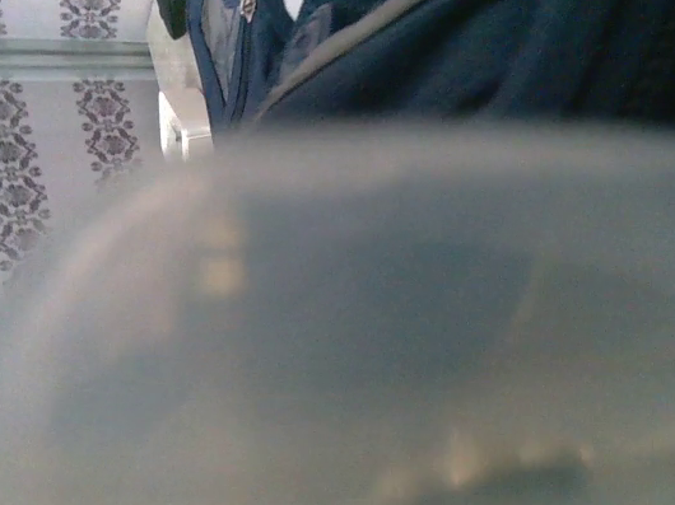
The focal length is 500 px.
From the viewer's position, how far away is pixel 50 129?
68.5cm

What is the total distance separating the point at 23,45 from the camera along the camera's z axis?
0.67 meters

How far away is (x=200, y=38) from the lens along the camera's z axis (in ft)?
1.03

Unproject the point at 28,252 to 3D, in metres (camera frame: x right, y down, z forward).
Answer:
(-0.400, 0.000, 0.638)

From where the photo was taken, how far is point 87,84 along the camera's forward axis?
2.372 ft

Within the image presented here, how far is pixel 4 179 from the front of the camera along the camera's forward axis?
2.115 feet

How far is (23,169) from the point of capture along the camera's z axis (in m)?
0.66

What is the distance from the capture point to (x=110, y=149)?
718mm

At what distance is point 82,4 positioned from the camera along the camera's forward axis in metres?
0.64

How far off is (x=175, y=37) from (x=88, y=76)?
0.787 feet

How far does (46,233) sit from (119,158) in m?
0.15

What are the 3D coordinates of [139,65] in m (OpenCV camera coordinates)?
(-0.294, -0.278, 0.749)

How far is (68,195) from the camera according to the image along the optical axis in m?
0.68

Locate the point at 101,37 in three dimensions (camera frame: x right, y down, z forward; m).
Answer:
(-0.330, -0.301, 0.704)
